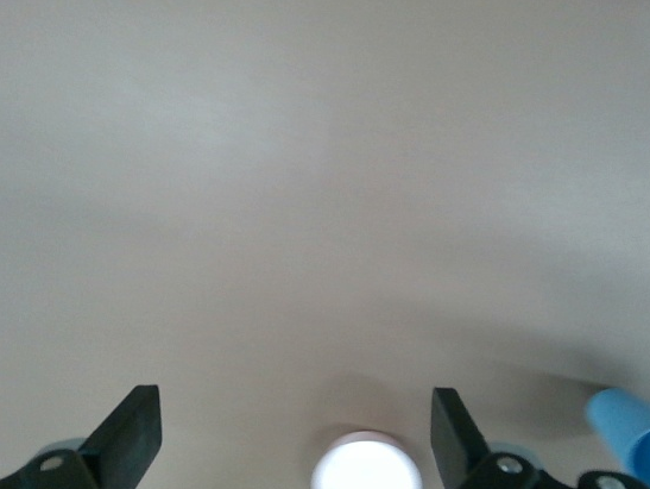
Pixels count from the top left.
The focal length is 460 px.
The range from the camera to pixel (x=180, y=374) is 59.3 cm.
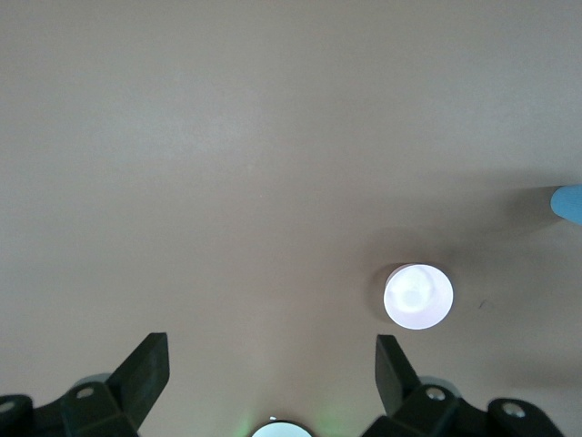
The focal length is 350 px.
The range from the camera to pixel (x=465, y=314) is 65.6 cm.
